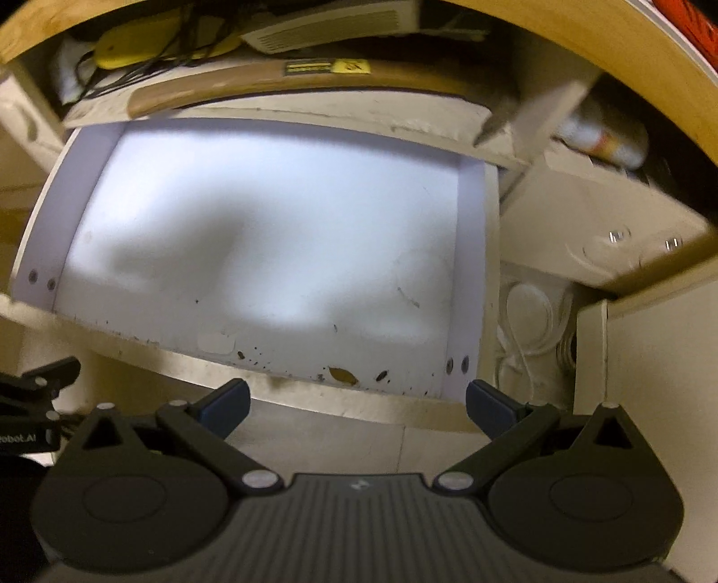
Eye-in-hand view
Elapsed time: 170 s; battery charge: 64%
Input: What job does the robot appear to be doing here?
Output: It isn't certain, but the open gripper facing a pale surface with dark debris on it suggests a cleaning task.
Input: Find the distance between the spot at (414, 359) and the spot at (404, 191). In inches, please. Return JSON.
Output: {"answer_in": 6}
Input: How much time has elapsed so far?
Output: So far, 170 seconds have elapsed.
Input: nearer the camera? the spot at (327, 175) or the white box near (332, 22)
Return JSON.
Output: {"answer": "white box near (332, 22)"}
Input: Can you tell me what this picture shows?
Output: A dark two-fingered gripper is open in front of a pale, shallow drawer-like compartment dotted with dark specks, with a cluttered shelf holding a long brown object and a yellow item above it and a coiled white cable to the right.
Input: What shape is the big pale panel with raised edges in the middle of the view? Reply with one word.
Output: Rectangular
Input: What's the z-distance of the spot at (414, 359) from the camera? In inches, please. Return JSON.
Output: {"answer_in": 10}
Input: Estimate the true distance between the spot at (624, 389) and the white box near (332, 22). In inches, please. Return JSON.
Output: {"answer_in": 16}
